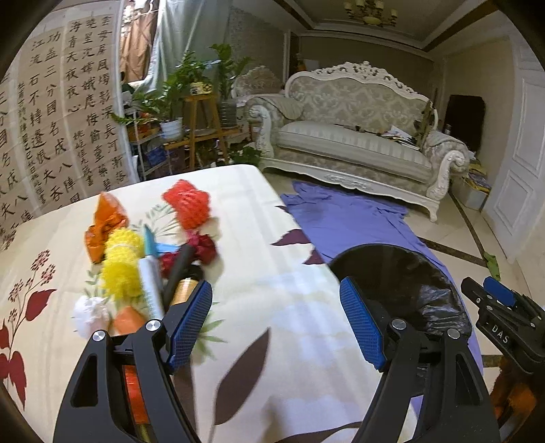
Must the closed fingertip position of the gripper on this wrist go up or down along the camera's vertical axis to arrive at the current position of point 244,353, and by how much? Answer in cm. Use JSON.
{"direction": "down", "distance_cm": 6.4}

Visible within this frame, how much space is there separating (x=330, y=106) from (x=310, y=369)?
7.101ft

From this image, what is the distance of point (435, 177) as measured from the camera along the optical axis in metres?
1.210

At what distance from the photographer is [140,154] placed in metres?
1.148

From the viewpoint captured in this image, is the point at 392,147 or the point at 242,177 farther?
the point at 392,147

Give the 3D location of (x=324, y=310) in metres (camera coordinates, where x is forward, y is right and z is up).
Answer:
(0.176, 0.044, -0.074)

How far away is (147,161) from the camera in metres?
1.266

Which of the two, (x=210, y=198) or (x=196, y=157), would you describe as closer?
(x=210, y=198)

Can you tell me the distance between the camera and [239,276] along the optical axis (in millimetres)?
204

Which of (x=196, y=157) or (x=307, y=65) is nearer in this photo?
(x=196, y=157)

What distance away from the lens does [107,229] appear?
206mm

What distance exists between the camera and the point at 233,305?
0.584 feet

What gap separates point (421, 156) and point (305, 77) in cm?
147.8

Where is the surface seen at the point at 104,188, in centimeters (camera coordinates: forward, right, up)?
(84.3, -93.4, 22.3)

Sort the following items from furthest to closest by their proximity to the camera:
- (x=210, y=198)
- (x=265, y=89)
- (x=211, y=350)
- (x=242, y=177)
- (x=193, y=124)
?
1. (x=265, y=89)
2. (x=193, y=124)
3. (x=242, y=177)
4. (x=210, y=198)
5. (x=211, y=350)

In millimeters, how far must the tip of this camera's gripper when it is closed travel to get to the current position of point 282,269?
83

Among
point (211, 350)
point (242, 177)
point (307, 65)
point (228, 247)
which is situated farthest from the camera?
point (307, 65)

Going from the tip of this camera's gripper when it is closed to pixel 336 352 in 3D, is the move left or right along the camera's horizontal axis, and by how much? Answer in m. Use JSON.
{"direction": "right", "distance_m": 0.050}

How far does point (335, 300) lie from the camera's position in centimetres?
18.4

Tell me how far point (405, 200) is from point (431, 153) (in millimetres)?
454

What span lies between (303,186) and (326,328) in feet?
5.126

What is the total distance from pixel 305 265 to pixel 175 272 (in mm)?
130

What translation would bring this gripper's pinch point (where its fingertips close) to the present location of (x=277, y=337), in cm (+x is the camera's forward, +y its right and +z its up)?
(2.6, 0.2, -5.4)

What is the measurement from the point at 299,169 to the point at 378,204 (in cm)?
69.1

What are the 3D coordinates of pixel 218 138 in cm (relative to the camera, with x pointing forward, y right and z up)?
(132.1, -39.7, 62.7)

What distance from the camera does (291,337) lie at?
0.512 ft

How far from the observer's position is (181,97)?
104.3 cm
